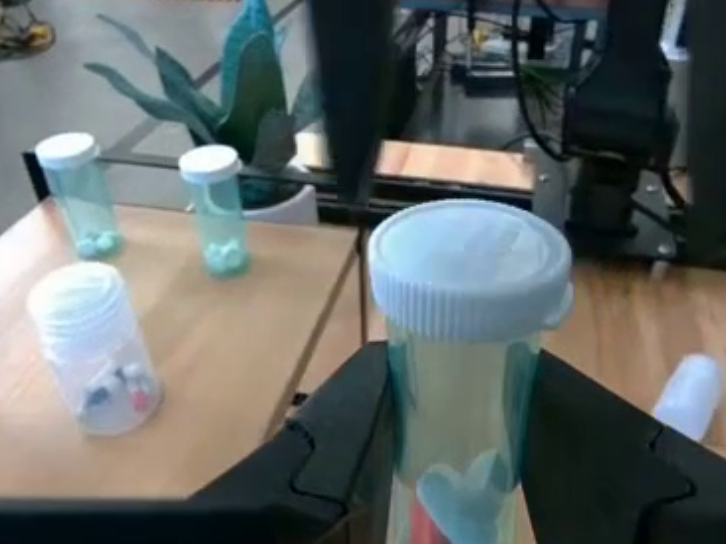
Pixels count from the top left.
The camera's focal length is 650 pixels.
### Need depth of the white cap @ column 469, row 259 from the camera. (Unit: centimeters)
8.8 cm.

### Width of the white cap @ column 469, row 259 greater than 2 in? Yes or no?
No.

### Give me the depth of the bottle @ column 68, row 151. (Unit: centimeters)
31.2 cm.

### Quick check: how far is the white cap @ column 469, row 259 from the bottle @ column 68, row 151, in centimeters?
28.8 cm.

